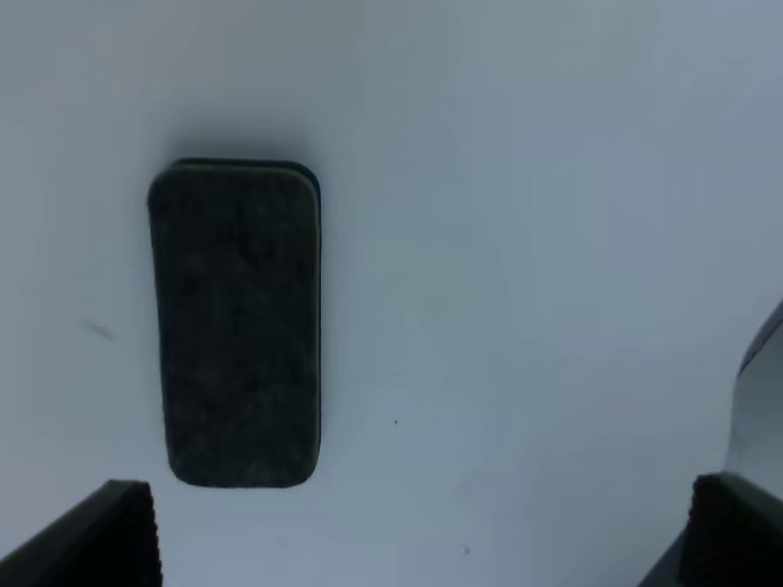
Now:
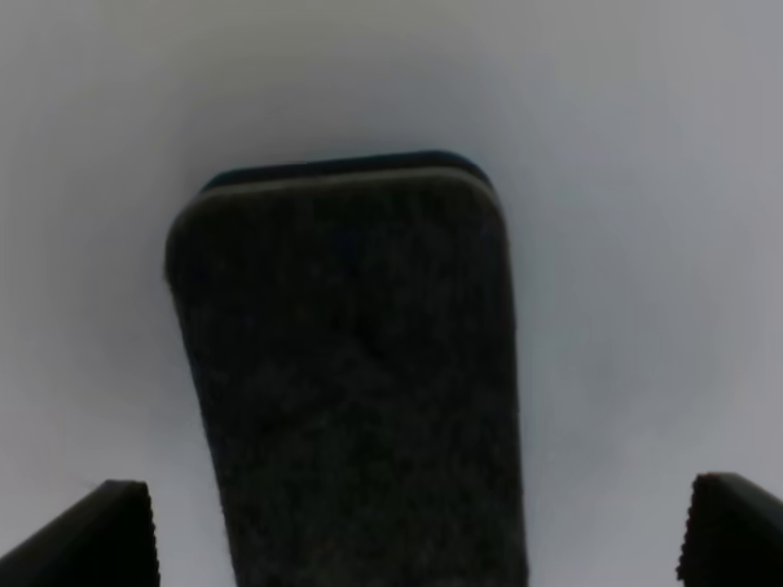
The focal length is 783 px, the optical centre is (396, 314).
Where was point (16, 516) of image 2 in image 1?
[39, 332]
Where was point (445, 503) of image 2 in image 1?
[276, 341]
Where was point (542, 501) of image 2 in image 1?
[334, 358]
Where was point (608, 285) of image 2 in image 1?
[372, 242]
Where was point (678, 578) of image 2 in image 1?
on the gripper
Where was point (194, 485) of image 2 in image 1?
[143, 326]
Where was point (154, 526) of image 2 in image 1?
on the gripper
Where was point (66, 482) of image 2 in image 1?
[71, 316]
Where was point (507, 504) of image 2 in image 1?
[307, 346]
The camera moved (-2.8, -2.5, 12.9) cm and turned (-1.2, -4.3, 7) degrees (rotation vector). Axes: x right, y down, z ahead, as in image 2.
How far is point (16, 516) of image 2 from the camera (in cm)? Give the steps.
Match in image 1: (39, 332)
Lens distortion: small
Without the rotation = (39, 332) rotated by (1.2, 4.3, -7) degrees = (112, 354)
Shift in y = 354 - 516 = -162 px
Pixels from centre = 354 - 314 = 40 px
Depth = (focal length * move down - pixels from centre * move ahead) / shift = (783 * (-2.5) - 40 * 12.9) / (-162) = (-1957.5 - 516) / (-162) = -2473.5 / (-162) = 15.3 cm
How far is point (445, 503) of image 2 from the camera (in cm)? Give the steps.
Match in image 1: (276, 341)
Lens distortion: small
Without the rotation = (276, 341) rotated by (1.2, 4.3, -7) degrees = (339, 335)
Shift in y = 335 - 503 = -168 px
Pixels from centre = 335 - 314 = 21 px
Depth = (focal length * move down - pixels from centre * move ahead) / shift = (783 * (-2.5) - 21 * 12.9) / (-168) = (-1957.5 - 270.9) / (-168) = -2228.4 / (-168) = 13.3 cm
